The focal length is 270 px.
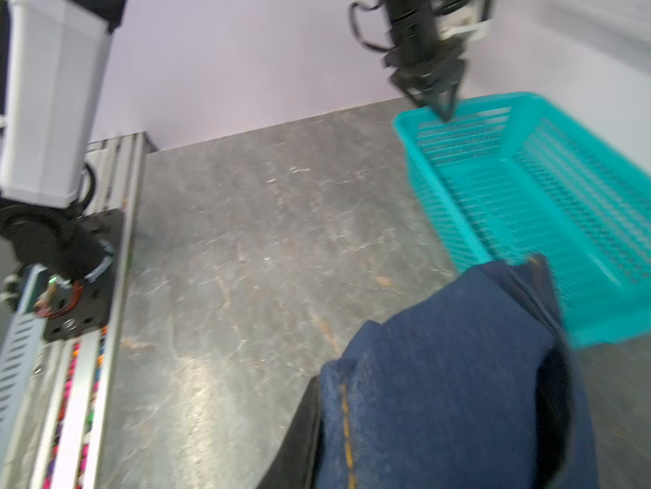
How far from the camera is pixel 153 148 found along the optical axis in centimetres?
63.1

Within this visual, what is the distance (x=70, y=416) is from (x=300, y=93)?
62.3cm

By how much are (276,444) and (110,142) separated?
2.123ft

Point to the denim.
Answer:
(452,360)

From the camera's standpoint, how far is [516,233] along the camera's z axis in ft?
1.27

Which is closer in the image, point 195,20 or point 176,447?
point 176,447

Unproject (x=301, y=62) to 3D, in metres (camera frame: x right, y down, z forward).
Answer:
(-0.050, -0.363, 0.574)

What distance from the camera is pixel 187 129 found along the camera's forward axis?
0.62 metres

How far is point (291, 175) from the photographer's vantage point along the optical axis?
49.9 centimetres

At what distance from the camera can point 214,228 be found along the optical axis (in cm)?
44.4

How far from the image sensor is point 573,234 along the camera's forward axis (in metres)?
0.38

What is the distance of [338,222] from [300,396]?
0.23m

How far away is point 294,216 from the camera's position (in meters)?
0.44

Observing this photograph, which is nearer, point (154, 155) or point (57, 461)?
point (57, 461)

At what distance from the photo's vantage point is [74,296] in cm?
37.9

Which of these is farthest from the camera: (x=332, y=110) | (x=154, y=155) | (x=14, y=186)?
(x=332, y=110)

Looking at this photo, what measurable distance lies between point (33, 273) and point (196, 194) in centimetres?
24.4

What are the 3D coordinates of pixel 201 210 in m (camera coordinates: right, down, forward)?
(-0.207, -0.054, 0.467)
